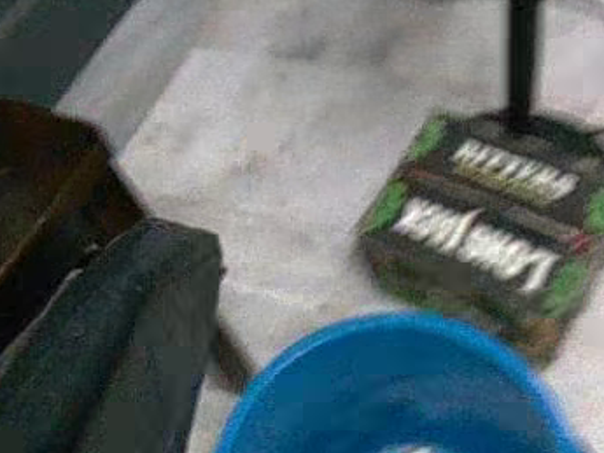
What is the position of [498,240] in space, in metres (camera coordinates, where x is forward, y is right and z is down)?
(0.700, 0.198, 0.015)

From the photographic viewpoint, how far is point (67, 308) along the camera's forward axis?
7.4cm

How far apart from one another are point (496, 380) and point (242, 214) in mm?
483

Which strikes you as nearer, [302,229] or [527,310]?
[527,310]

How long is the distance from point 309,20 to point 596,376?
70.8 centimetres

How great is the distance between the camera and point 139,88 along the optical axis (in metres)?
1.138

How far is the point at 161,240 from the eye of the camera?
9.0 centimetres

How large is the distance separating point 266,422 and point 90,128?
26.9cm

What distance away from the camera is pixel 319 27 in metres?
1.131

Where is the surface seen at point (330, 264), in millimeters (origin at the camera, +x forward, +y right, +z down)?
(896, 37, 49)

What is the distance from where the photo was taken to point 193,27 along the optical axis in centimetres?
119.2

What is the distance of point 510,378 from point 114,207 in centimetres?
32.5

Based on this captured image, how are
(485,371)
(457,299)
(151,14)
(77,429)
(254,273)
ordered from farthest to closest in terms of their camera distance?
1. (151,14)
2. (254,273)
3. (457,299)
4. (485,371)
5. (77,429)

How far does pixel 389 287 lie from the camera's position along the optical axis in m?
0.827

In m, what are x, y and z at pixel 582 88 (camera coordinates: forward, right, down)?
(0.958, 0.395, -0.194)

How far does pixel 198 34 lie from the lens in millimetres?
1183

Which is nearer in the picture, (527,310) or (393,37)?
(527,310)

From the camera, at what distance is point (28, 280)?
0.474 metres

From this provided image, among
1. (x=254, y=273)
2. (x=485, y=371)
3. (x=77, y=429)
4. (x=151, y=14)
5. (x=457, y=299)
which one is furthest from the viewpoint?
(x=151, y=14)

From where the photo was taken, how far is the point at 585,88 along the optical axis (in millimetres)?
957

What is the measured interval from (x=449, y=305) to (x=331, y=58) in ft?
1.610

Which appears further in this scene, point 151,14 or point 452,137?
point 151,14

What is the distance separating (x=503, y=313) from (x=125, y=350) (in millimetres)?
650
